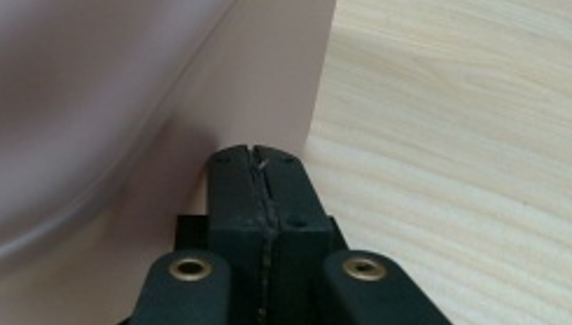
(1) In terms of distance to the camera, which is greater: the spot at pixel [225, 164] or the spot at pixel [486, 300]?
1. the spot at pixel [225, 164] 2. the spot at pixel [486, 300]
Solution: 2. the spot at pixel [486, 300]
(2) Distance of the spot at pixel [232, 178] from camera < 6 cm?
1. Yes 2. No
Solution: 2. No
(3) Between the spot at pixel [433, 61] and the spot at pixel [416, 220], which is further from where the shot was taken?
1. the spot at pixel [416, 220] 2. the spot at pixel [433, 61]
Solution: 2. the spot at pixel [433, 61]
(4) how far away is the spot at pixel [395, 83] from the spot at pixel [433, 61]
1. 4.4 cm 2. 2.6 cm 3. 7.6 cm
Solution: 2. 2.6 cm
(5) Estimate the camera's range to the spot at pixel [395, 83].
1. 53.5 cm 2. 25.4 cm 3. 112.8 cm 4. 237.6 cm
Solution: 2. 25.4 cm
(6) Judge whether the spot at pixel [421, 66] lies more than 40 cm away from the camera.
1. Yes 2. No
Solution: 2. No
